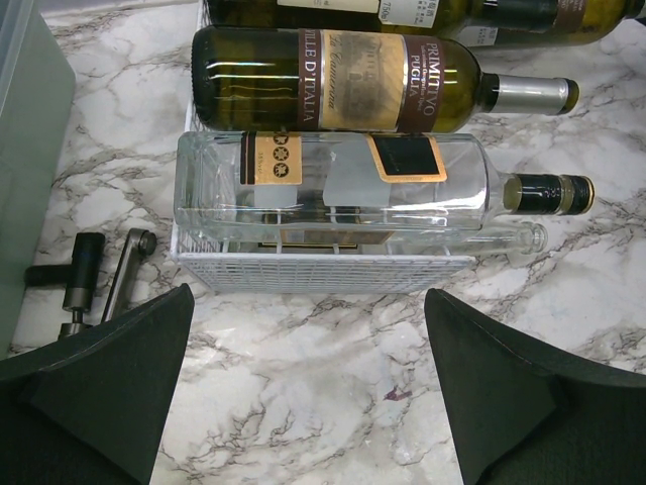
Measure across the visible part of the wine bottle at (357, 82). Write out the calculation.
Physical size ~ 28.8 cm
Edge pixels: (193, 77), (578, 89)
Size in pixels = sqrt((578 - 193)**2 + (89 - 77)**2) = 385 px
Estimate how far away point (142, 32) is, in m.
0.466
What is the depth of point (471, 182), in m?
0.248
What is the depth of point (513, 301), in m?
0.413
